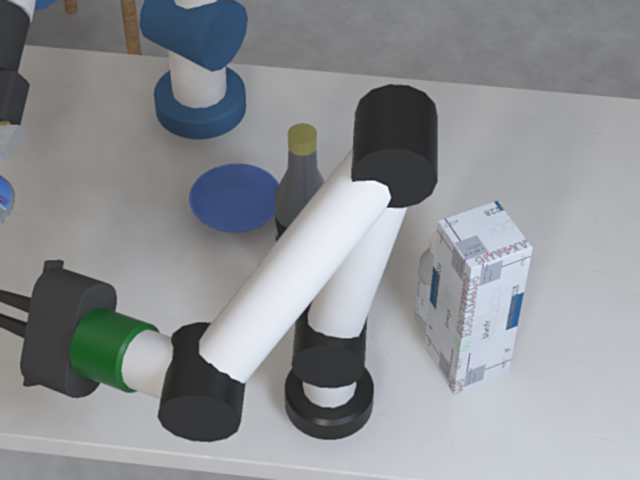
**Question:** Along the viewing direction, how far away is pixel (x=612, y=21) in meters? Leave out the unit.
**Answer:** 2.99

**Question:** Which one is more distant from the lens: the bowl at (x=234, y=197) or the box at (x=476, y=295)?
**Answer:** bowl

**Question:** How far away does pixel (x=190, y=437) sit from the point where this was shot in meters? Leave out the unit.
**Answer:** 1.16

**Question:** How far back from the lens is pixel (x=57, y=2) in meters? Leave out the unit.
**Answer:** 3.02

